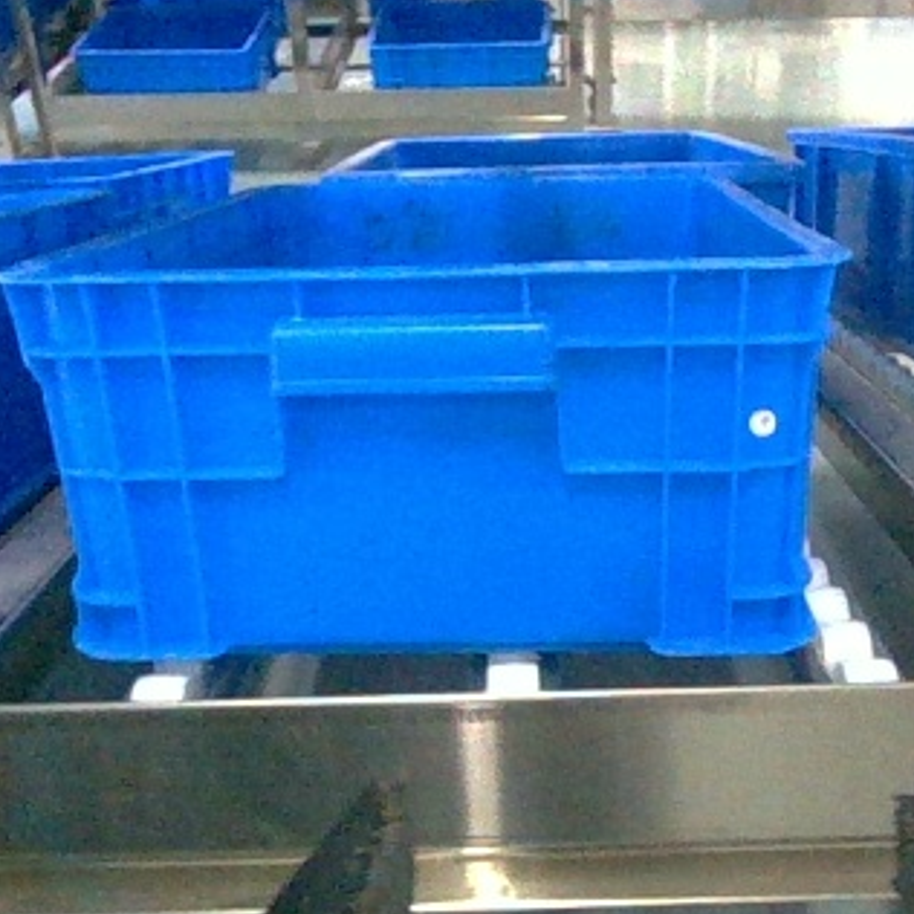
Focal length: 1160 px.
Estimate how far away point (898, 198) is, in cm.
92.8
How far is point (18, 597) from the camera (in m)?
0.50
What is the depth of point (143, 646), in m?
0.47
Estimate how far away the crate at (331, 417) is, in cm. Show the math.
True size ~ 28.9 cm
Edges: (52, 420), (812, 412)
Apparent size = sqrt((812 - 52)**2 + (420 - 412)**2) = 760 px
Depth = focal length * true size / apparent size = 1160 * 28.9 / 760 = 44.1 cm
